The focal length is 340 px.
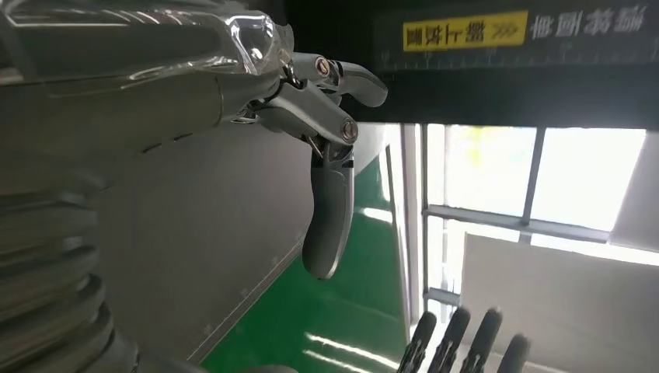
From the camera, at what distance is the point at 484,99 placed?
26.7cm

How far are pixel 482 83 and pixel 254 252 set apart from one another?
0.824 feet

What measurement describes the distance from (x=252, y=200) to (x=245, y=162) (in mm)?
37

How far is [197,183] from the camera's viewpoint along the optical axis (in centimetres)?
25.5

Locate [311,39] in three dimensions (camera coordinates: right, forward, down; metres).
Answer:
(-0.019, 0.324, -0.146)

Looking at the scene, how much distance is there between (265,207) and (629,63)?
302 millimetres

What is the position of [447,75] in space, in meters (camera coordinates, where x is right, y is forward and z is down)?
(0.096, 0.274, -0.094)

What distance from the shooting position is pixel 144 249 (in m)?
0.219

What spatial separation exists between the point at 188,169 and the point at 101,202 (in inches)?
2.58

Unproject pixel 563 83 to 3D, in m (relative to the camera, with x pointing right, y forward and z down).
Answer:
(0.165, 0.235, -0.075)

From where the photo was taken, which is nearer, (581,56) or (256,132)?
(581,56)

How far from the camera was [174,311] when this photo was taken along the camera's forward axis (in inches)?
9.52

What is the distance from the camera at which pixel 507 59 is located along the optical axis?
0.806ft

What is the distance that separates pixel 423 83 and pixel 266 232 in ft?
0.678

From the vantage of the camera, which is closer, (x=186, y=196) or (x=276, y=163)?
(x=186, y=196)

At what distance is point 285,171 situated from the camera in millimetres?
363

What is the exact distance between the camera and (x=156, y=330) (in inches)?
9.00

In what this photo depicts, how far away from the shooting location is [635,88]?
216 mm

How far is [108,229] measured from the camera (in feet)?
0.644

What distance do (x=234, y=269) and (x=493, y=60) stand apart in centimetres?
27.4

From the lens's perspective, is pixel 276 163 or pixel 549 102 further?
pixel 276 163
